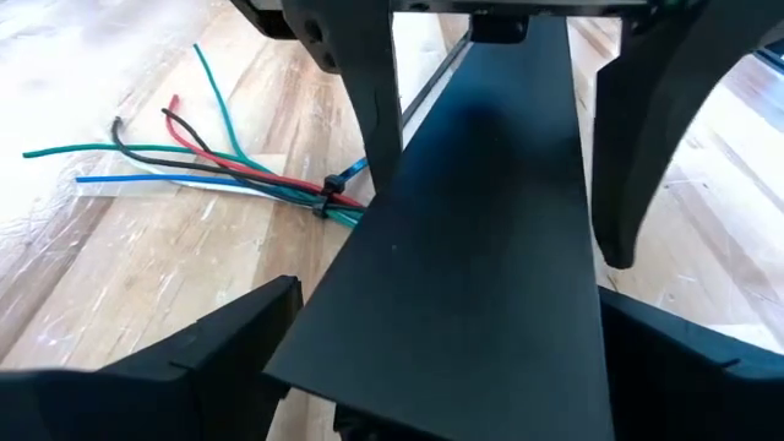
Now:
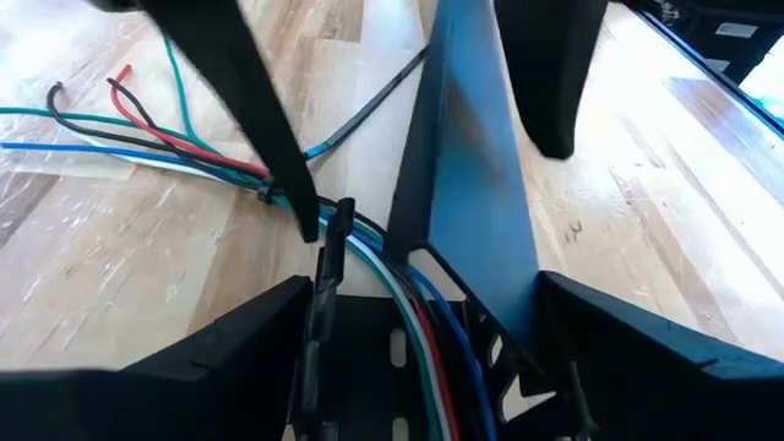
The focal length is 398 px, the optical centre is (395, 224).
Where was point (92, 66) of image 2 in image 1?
[136, 94]
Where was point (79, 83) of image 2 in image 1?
[126, 112]
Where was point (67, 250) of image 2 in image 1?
[126, 264]
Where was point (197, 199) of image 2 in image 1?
[238, 210]
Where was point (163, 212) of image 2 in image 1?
[208, 224]
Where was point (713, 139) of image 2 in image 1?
[756, 114]
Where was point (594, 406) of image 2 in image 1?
on the gripper
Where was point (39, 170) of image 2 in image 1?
[98, 193]
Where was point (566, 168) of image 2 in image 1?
hidden
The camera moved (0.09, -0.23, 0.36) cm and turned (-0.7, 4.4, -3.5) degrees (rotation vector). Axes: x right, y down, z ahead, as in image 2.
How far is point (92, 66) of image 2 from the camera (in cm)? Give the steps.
In image 1: (136, 94)
Lens distortion: small
Corrected for the turn = (136, 94) rotated by (0.7, -4.4, 3.5) degrees = (98, 64)
Disparity in x = 98 - 92 = 6 px, too small to triangulate
Estimated depth ~ 21.5 cm
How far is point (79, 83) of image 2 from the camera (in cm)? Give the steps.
In image 1: (126, 112)
Lens distortion: small
Corrected for the turn = (126, 112) rotated by (0.7, -4.4, 3.5) degrees = (86, 82)
Disparity in x = 86 - 79 = 7 px, too small to triangulate
Estimated depth ~ 20.3 cm
